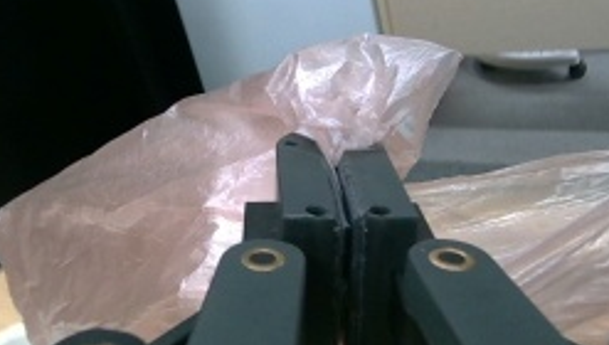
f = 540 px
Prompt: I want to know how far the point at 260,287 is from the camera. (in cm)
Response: Looks like 6.6 cm.

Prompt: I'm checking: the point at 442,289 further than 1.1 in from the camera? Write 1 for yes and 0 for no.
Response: 1

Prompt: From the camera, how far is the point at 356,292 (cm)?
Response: Roughly 8.4 cm.

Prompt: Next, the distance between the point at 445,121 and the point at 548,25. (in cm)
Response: Straight line: 57.4 cm.

